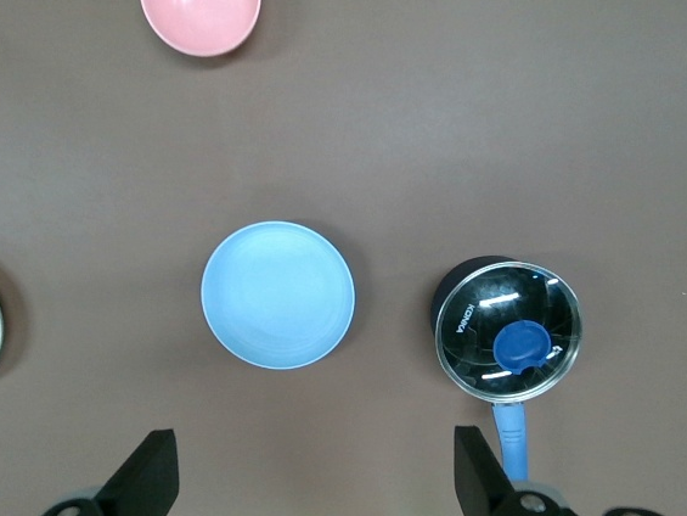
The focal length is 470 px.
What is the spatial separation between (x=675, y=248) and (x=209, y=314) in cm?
60.7

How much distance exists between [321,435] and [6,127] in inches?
22.85

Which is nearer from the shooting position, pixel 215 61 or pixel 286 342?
pixel 215 61

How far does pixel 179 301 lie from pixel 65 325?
0.545ft

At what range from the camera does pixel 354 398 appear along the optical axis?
25.53 inches

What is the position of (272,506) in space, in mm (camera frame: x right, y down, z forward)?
(-103, 365, 681)

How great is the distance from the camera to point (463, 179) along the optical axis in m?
0.59

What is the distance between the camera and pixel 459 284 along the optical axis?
1.728ft

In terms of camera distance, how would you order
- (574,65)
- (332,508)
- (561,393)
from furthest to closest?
(332,508) → (561,393) → (574,65)

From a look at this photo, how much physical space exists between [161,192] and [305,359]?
0.944 ft

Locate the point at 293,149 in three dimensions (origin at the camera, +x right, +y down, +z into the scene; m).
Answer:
(-0.063, -0.137, 0.596)

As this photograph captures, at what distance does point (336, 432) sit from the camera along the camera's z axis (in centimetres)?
65.8

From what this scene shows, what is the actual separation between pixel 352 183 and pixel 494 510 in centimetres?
51.5

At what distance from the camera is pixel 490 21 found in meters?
0.56

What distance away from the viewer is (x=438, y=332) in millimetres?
528

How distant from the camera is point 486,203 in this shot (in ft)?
1.96

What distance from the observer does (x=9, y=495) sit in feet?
2.27

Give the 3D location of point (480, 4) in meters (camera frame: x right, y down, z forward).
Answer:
(0.163, -0.300, 0.556)

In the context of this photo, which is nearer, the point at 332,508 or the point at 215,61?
the point at 215,61

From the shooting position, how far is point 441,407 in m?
0.65

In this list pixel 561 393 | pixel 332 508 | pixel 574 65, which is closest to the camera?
pixel 574 65

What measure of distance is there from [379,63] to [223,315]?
1.235 feet
